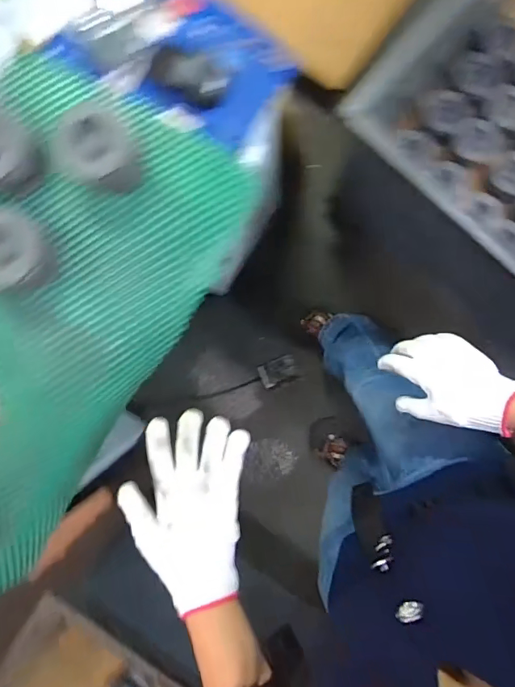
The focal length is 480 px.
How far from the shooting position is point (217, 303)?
54.62 inches

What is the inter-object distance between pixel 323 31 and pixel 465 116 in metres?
0.881

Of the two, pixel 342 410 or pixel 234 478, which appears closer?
pixel 234 478

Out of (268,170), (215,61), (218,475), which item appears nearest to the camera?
(218,475)

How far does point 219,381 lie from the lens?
1.431 metres

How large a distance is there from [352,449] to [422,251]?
0.594 metres

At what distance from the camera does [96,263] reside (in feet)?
2.162

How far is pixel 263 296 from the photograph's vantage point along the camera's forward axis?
1.392 metres

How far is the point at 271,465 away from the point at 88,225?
99.9 cm

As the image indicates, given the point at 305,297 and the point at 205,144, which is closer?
the point at 205,144

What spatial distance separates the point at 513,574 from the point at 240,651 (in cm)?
26.6

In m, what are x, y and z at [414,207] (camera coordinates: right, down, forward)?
(0.323, -0.279, 0.979)

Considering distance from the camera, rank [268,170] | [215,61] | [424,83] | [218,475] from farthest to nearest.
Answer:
[268,170] > [424,83] > [215,61] > [218,475]

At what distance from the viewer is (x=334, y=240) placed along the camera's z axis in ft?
4.444

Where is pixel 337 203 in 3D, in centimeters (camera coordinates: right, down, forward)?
(22.1, -38.5, 131.1)

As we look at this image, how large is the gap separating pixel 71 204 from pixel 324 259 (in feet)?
2.851

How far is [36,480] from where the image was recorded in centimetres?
66.4

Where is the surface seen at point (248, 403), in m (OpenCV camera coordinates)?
(-0.028, 0.183, 1.450)

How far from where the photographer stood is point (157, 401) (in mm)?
1387

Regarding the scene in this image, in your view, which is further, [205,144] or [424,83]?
[424,83]

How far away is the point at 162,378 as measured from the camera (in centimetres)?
139.2

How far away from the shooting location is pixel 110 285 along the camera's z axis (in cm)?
66.9

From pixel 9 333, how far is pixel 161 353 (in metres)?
0.205
